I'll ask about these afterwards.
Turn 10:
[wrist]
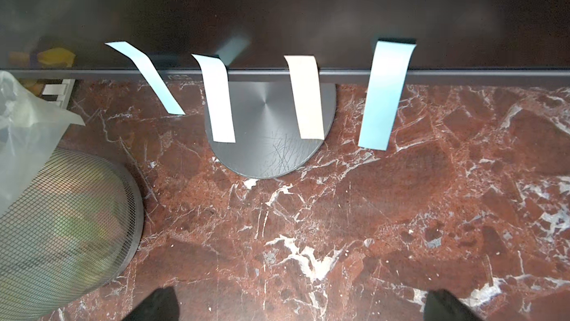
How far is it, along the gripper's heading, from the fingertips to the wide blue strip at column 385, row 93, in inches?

3.9 inches

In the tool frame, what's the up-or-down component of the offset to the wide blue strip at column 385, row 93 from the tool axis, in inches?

1.5 inches up

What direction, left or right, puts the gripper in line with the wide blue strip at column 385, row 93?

Right

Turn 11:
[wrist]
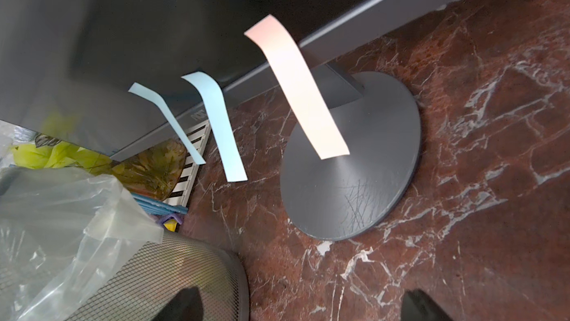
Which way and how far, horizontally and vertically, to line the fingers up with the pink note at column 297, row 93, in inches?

0.1 inches left, then 1.8 inches up

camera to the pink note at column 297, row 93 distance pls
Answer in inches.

5.5 inches

